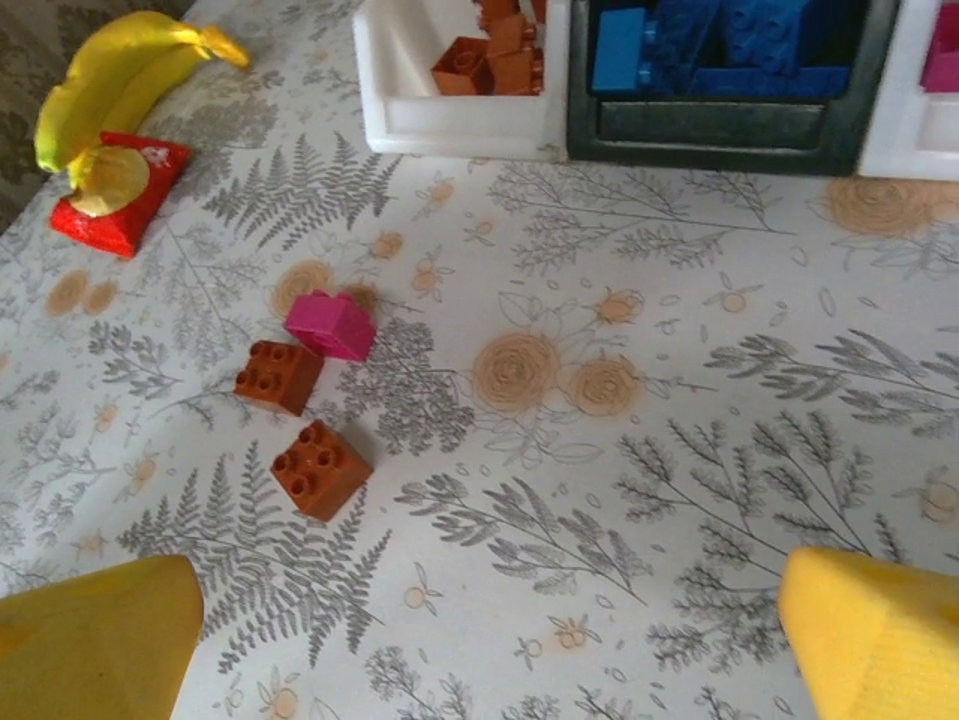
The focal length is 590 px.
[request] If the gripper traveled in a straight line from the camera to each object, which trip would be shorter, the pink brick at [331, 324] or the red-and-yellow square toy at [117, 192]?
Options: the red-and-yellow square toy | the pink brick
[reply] the pink brick
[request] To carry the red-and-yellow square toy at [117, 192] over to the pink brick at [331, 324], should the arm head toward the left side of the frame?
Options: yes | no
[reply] no
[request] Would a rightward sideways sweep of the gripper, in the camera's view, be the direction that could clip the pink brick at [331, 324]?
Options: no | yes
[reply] no
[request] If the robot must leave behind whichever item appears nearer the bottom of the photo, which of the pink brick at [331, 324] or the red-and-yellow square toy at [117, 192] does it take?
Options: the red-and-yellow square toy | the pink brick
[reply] the red-and-yellow square toy
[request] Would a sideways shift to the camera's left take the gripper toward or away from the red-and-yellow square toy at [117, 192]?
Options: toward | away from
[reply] toward
